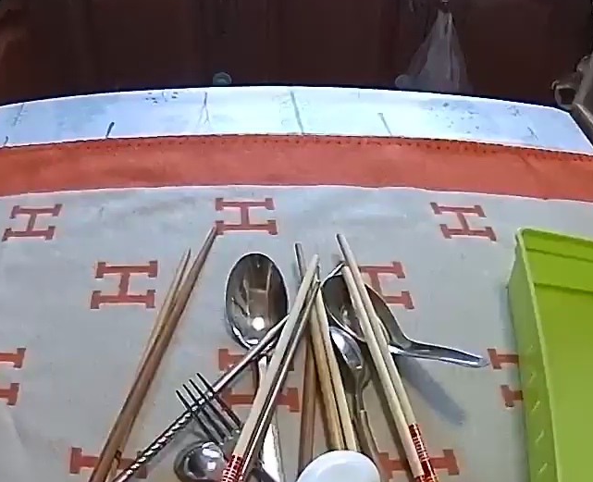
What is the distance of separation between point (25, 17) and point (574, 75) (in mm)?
1091

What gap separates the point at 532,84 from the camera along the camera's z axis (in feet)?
3.719

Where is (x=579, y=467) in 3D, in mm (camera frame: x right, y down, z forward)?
(173, 129, 293)

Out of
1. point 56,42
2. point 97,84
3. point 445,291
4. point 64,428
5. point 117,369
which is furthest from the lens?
point 97,84

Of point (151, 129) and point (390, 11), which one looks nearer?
point (151, 129)

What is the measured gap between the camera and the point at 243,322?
0.349m

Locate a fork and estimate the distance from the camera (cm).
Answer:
(205, 412), 30.7 cm

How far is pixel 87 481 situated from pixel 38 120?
0.410 m

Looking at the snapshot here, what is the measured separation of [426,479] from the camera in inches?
11.03

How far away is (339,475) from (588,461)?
0.528 feet

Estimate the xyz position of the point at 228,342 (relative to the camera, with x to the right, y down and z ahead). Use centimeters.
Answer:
(-4.3, 6.3, 35.2)

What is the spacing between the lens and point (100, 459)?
0.915 feet

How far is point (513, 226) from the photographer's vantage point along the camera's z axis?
450 mm

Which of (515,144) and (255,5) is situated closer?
(515,144)

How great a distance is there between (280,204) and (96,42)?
0.757 metres

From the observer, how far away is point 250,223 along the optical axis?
43.3cm

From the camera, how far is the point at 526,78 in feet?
3.689

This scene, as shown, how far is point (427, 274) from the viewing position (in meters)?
0.403
